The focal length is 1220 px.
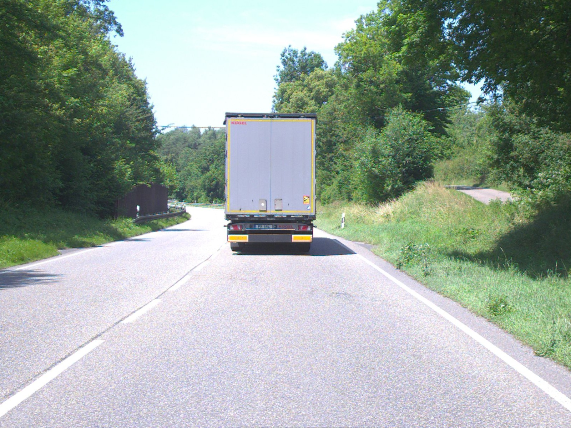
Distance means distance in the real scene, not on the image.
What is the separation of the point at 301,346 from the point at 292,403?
362 centimetres

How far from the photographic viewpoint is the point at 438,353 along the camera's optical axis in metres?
12.4

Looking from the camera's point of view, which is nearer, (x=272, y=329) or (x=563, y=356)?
(x=563, y=356)

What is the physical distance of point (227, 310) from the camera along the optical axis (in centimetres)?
1732

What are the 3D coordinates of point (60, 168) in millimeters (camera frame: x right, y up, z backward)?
(-9433, 1887, -51432)

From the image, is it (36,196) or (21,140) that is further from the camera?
(36,196)

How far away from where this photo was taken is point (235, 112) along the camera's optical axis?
3328 cm

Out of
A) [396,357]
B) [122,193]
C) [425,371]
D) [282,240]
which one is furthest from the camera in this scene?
[122,193]

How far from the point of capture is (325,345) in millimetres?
13102

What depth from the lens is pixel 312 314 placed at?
16.7 m

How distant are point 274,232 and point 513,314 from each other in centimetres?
1973

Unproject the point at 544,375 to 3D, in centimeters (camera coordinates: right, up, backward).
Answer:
(231, -143, -1091)

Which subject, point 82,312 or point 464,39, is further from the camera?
point 464,39

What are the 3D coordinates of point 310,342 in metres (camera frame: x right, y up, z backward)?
(0.28, -1.39, -13.35)

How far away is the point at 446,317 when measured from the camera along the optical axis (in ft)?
53.1

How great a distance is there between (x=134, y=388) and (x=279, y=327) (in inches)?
204

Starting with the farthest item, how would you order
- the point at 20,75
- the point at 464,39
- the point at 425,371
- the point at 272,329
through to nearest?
the point at 20,75 > the point at 464,39 > the point at 272,329 > the point at 425,371

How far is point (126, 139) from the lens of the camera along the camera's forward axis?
79.4 m

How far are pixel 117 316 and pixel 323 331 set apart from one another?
333cm

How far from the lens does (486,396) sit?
959cm

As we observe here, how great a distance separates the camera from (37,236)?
38459 mm

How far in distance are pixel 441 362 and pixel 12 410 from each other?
4473 mm

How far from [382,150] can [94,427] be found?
237ft
